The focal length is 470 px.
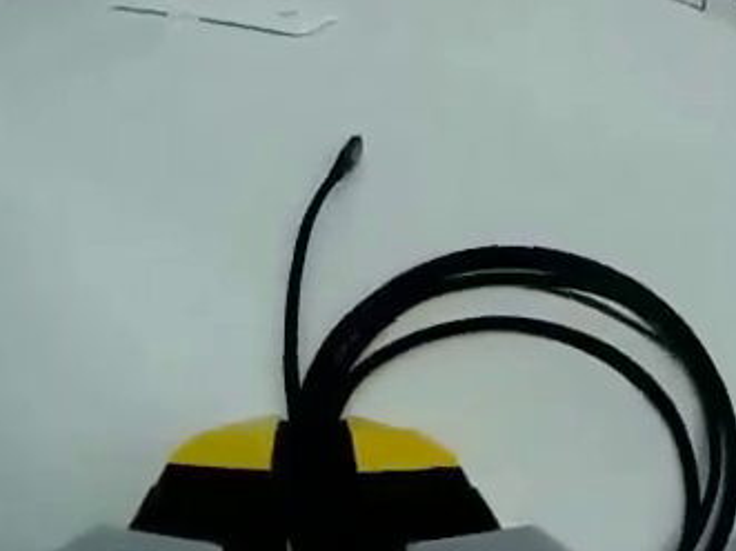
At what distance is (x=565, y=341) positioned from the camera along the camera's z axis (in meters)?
0.150

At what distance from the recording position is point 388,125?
239mm

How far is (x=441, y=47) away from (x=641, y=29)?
28.9cm

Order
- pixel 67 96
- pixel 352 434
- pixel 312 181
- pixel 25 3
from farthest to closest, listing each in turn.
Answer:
pixel 25 3 > pixel 67 96 > pixel 312 181 > pixel 352 434

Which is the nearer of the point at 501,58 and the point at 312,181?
the point at 312,181

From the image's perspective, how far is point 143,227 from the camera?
0.182 m

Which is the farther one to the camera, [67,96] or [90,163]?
[67,96]

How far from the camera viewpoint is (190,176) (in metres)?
0.207

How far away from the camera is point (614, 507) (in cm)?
11.1

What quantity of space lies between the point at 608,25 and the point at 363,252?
1.397ft

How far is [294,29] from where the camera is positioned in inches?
13.44

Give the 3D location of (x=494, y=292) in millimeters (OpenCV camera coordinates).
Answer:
(46, 7, 164)

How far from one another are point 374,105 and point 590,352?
7.02 inches

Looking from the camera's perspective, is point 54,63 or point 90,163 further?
point 54,63

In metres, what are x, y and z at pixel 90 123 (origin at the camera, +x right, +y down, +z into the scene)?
(-0.173, -0.093, 0.244)

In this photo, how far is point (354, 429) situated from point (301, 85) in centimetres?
22.9

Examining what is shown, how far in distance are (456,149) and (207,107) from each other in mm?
147

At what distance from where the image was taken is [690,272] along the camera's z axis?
172 millimetres

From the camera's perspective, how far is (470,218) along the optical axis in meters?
0.191

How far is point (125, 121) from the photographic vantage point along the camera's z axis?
0.244 m

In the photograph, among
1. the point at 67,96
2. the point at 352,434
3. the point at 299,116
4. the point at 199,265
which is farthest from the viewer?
the point at 67,96

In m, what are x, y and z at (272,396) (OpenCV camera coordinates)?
(-0.028, 0.037, 0.136)

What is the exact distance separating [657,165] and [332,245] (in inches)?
7.52
